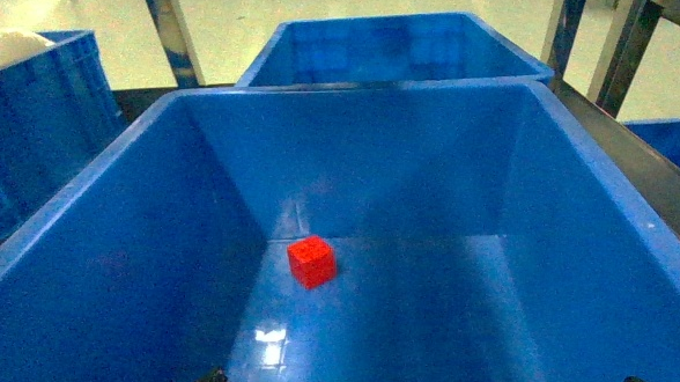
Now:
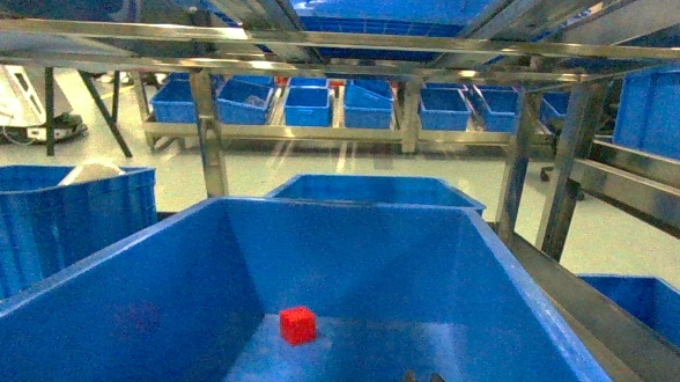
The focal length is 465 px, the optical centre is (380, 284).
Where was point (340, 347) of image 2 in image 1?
[369, 287]
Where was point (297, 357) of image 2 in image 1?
[318, 306]
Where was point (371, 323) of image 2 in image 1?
[402, 242]
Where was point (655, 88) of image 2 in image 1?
out of view
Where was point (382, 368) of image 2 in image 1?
[425, 315]
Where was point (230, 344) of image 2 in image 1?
[230, 294]
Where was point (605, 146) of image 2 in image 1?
out of view
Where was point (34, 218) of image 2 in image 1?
out of view
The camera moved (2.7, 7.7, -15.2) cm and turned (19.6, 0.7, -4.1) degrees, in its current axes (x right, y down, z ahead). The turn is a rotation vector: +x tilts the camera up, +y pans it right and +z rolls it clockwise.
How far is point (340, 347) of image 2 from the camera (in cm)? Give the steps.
Match in image 1: (369, 287)
Lens distortion: small
Corrected for the turn = (369, 287) rotated by (-19.6, -0.7, 4.1) degrees = (356, 452)
Disparity in y = 452 - 347 = 105 px
Pixels from centre = 452 - 284 = 168 px
Depth = (focal length * move down - pixels from centre * move ahead) / disparity = (465 * 7.7 - 168 * (-15.2)) / 105 = (3580.5 - (-2553.6)) / 105 = 6134.1 / 105 = 58.4 cm
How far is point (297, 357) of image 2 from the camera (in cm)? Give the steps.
Match in image 1: (318, 306)
Lens distortion: small
Corrected for the turn = (318, 306) rotated by (-19.6, -0.7, 4.1) degrees = (300, 470)
Disparity in y = 470 - 357 = 113 px
Pixels from centre = 470 - 284 = 186 px
Depth = (focal length * move down - pixels from centre * move ahead) / disparity = (465 * 7.7 - 186 * (-15.2)) / 113 = (3580.5 - (-2827.2)) / 113 = 6407.7 / 113 = 56.7 cm
